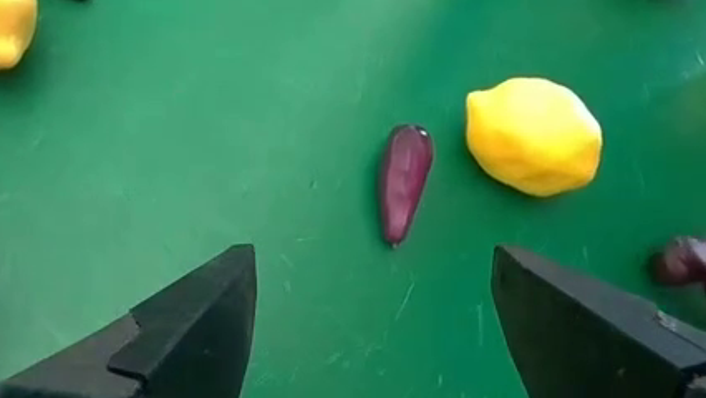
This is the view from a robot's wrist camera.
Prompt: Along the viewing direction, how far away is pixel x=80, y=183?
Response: about 21.2 cm

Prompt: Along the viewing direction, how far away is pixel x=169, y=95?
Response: about 24.0 cm

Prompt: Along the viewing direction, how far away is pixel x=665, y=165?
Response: about 34.1 cm

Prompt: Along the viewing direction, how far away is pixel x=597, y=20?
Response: about 37.1 cm

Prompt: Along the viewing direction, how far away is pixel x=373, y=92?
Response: about 28.1 cm

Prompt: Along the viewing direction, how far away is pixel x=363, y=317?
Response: about 23.5 cm

